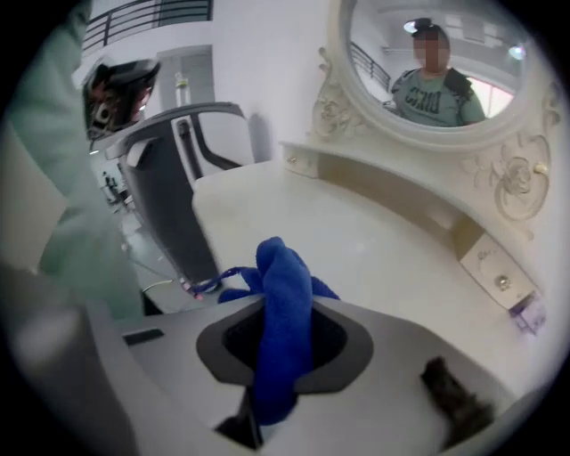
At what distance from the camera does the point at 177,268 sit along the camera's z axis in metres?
0.670

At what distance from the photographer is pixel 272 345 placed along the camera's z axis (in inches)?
2.69

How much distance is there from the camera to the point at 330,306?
7.9cm

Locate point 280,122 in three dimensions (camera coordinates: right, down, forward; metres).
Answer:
(-0.032, -0.543, 0.589)

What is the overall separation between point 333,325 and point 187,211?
729mm

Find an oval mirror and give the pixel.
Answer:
(432,70)

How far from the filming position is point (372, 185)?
31.5 cm

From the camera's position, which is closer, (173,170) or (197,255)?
(173,170)

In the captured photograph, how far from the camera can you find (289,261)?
96mm

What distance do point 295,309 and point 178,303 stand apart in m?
1.216

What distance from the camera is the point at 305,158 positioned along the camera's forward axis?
0.362 m

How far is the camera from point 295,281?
8.8 cm

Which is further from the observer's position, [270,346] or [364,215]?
[364,215]

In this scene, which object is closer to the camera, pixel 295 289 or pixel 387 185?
pixel 295 289

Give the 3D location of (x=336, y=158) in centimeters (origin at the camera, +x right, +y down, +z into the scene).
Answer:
(14.8, -20.6, 35.9)

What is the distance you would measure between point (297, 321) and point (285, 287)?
0.077 feet

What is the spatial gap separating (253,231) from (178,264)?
2.480ft

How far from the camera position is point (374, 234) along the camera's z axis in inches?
8.18
